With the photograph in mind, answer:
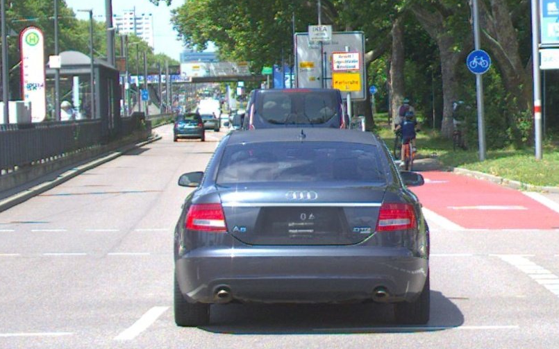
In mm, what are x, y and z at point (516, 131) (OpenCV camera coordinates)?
(6622, -1187, 66075)

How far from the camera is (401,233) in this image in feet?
52.5

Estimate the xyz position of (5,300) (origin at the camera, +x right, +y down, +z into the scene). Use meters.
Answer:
(-2.24, 1.02, 19.72)

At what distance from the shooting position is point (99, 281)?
21.5 meters

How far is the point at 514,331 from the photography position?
16.6 metres

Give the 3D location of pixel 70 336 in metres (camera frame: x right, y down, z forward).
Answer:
(-1.42, 1.10, 16.30)

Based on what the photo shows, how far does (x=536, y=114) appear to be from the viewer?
66.2 metres

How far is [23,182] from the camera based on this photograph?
43349mm

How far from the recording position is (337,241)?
15.9 m

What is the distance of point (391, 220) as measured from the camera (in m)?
15.9

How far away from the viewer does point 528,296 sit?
1988 cm

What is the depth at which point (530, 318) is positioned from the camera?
58.0 ft
